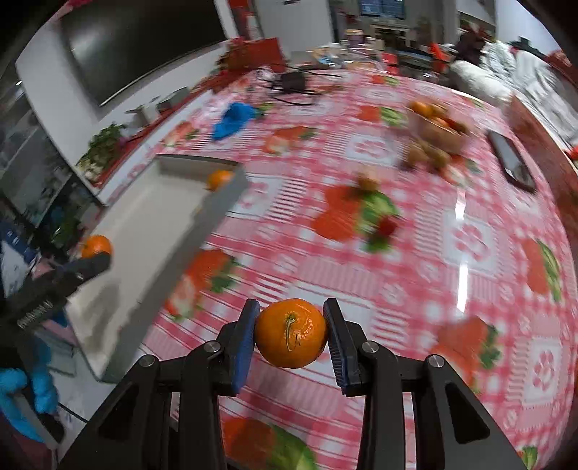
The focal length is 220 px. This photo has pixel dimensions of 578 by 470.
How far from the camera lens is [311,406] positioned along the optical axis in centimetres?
12.9

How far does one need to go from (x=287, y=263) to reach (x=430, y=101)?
342 millimetres

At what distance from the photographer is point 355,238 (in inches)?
7.77

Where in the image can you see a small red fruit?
(387, 225)

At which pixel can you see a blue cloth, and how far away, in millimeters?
(235, 117), 364 millimeters

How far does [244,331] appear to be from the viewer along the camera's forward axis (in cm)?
8.4

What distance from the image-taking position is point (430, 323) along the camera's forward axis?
143mm

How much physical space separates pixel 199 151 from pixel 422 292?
38.8 cm

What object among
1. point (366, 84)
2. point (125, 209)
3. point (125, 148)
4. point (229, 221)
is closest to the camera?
point (229, 221)

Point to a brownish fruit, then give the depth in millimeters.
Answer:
(367, 180), 208 millimeters

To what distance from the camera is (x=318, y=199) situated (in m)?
0.230

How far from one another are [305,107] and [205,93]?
1.949 m

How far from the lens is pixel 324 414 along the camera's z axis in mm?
123

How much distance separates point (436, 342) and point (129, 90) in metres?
2.246

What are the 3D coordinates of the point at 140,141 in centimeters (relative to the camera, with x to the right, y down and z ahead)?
(-111.6, -77.8, 123.3)

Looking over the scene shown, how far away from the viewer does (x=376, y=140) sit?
275 mm

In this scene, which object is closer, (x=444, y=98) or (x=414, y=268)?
(x=414, y=268)

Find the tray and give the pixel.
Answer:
(145, 231)

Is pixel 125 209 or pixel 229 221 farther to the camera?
pixel 125 209

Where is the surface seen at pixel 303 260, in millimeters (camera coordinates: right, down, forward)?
(10, 12, 195)

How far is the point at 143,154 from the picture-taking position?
1301mm

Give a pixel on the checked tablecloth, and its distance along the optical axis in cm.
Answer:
[397, 252], 18.2 cm

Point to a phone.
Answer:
[511,158]
